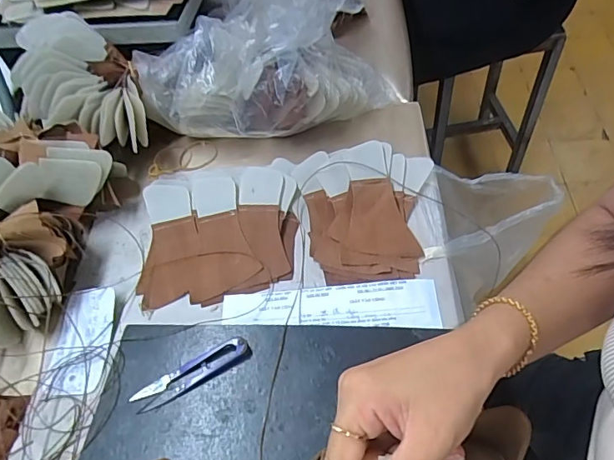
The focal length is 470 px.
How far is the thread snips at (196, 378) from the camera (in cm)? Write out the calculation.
Edges: (138, 411), (250, 347)
Actual size ≈ 10.9 cm
Apparent size = √((250 − 138)² + (411 − 347)²) = 129 px
Distance from the camera = focal length × actual size / apparent size = 470 × 10.9 / 129 = 39.7 cm
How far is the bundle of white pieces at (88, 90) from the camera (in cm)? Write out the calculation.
Edges: (21, 28), (147, 146)
Actual size ≈ 19.9 cm
Apparent size = √((147 − 21)² + (146 − 28)²) = 173 px
Distance from the camera = focal length × actual size / apparent size = 470 × 19.9 / 173 = 54.1 cm
